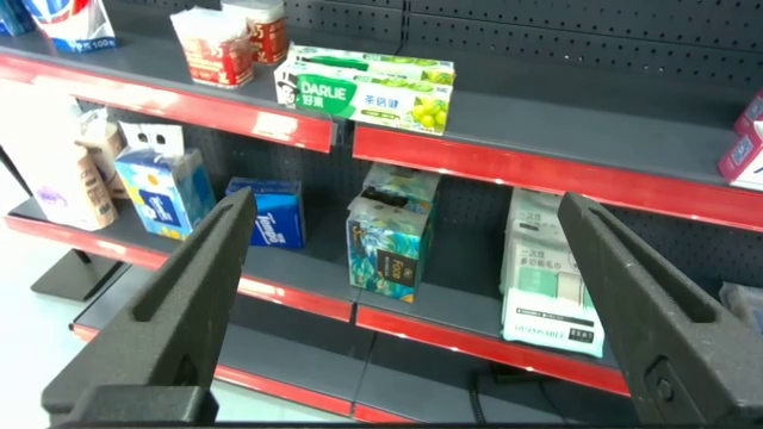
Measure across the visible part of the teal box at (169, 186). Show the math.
Actual size ≈ 16.7 cm
Edge pixels: (133, 204), (204, 170)
Apparent size = √((204 − 133)² + (204 − 170)²) = 79 px
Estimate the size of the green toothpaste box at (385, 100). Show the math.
Actual size ≈ 21.9 cm
Edge pixels: (275, 81), (448, 111)
Apparent size = √((448 − 275)² + (111 − 81)²) = 176 px
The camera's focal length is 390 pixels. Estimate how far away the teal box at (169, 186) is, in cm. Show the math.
Depth = focal length × actual size ÷ apparent size = 390 × 16.7 ÷ 79 = 82.4 cm
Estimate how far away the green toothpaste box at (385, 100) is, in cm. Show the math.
Depth = focal length × actual size ÷ apparent size = 390 × 21.9 ÷ 176 = 48.5 cm
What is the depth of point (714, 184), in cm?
42.8
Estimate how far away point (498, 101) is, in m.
0.555
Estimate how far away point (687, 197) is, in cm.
43.8
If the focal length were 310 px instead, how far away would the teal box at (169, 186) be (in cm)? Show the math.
Depth = focal length × actual size ÷ apparent size = 310 × 16.7 ÷ 79 = 65.5 cm
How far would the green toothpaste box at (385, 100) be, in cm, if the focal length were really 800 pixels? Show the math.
Depth = focal length × actual size ÷ apparent size = 800 × 21.9 ÷ 176 = 99.5 cm
